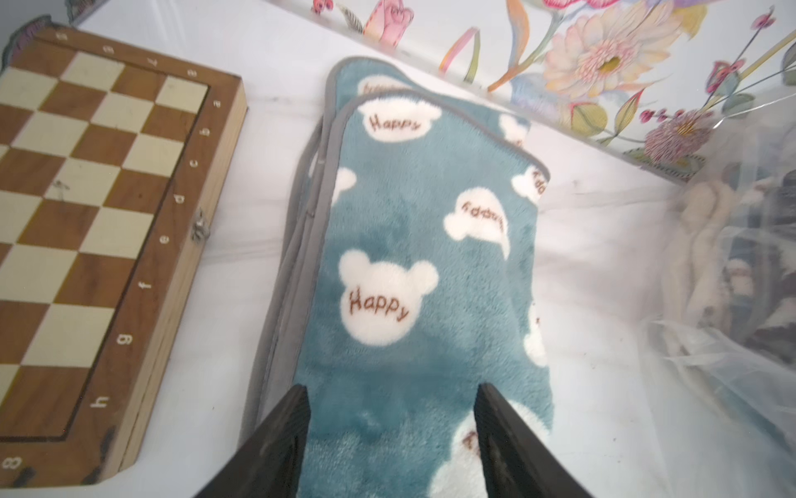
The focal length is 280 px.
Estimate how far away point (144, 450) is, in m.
0.147
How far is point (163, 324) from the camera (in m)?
0.153
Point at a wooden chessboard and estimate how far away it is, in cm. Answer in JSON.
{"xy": [120, 120], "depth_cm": 17.7}
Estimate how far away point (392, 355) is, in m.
0.164
